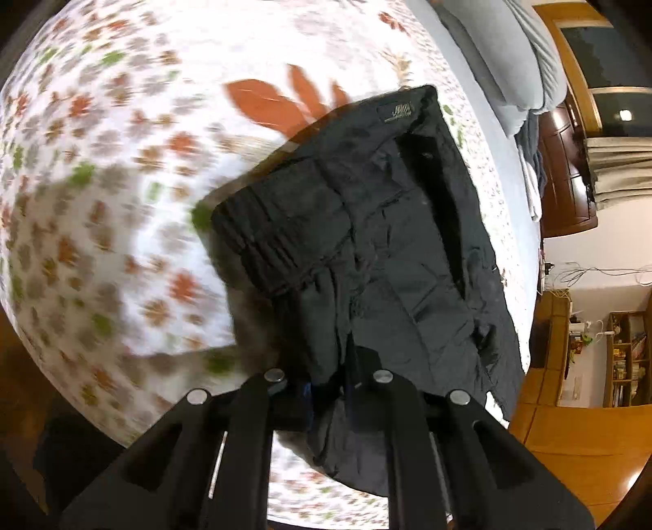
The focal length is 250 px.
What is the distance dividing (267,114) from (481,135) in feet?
2.087

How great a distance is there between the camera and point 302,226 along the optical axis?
0.346 feet

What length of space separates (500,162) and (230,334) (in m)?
0.856

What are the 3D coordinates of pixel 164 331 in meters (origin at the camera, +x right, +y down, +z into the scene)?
(-0.066, 0.026, 0.083)

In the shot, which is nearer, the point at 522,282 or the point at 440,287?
the point at 440,287

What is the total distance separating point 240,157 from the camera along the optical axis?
104 mm

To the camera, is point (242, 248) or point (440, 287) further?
point (440, 287)

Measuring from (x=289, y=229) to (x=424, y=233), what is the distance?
14.0cm

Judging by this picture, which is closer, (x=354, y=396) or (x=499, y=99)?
(x=354, y=396)

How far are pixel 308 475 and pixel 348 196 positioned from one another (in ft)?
0.599

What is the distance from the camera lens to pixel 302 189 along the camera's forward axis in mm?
110

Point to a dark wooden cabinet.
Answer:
(567, 175)

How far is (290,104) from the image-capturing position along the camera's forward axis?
12.2cm

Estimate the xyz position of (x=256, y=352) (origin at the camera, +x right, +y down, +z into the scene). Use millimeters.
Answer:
(-33, 39, 108)

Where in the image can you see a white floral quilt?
(102,196)

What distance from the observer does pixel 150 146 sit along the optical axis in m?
0.076

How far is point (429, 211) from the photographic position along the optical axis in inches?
8.38

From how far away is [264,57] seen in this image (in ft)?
0.352

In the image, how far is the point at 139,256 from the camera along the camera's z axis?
0.254ft
